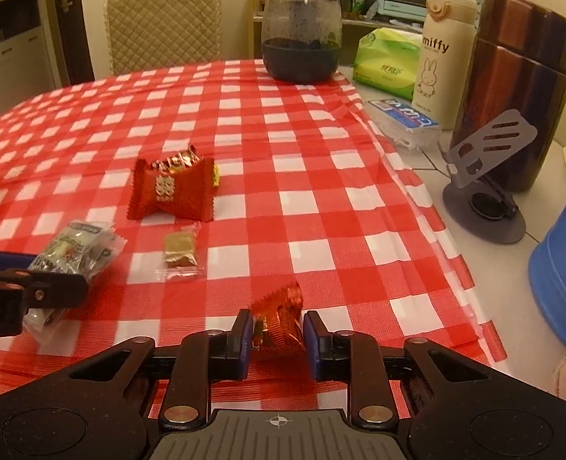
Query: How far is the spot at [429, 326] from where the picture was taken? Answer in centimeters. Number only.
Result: 18.0
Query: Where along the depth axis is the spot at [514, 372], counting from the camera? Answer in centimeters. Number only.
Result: 15.5
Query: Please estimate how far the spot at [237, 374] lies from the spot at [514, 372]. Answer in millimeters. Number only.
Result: 177
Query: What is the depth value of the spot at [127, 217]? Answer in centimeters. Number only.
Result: 24.6
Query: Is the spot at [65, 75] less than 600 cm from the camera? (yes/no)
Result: Yes.
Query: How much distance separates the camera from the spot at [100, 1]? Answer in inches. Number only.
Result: 40.1
